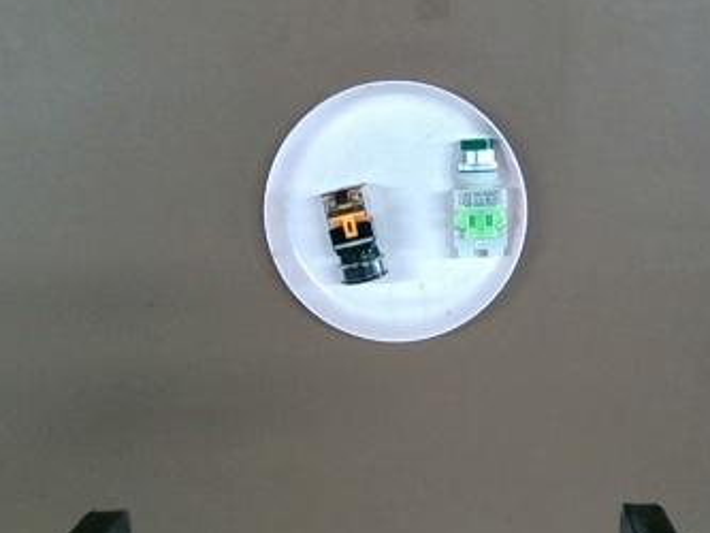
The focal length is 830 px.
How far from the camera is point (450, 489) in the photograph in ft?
2.06

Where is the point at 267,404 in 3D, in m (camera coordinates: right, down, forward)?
(-0.063, 0.101, 0.627)

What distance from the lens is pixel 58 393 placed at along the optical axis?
639 mm

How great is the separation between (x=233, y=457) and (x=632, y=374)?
0.30 metres

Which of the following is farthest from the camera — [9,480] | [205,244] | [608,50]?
[9,480]

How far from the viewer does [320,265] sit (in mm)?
603

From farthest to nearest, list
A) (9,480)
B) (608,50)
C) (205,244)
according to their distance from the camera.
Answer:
(9,480) > (205,244) > (608,50)

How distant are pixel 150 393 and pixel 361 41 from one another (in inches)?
11.83

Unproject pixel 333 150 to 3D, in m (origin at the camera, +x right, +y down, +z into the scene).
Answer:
(-0.014, -0.083, 0.590)

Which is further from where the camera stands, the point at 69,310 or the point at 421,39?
the point at 69,310

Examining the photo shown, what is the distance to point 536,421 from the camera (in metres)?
0.61

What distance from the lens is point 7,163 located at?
613 mm

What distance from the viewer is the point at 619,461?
612 mm

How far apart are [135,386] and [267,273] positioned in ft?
0.43

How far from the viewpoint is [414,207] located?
0.59 metres

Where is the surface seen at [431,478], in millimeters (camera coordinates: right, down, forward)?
(59, 158, 627)

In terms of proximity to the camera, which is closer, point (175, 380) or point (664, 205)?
point (664, 205)

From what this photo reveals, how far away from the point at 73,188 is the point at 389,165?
228mm

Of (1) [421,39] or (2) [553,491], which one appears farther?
(2) [553,491]

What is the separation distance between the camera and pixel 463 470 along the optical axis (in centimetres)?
62.4

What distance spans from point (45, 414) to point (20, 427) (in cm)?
2.2

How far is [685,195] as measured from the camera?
22.62 inches

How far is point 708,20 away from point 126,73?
0.41 meters
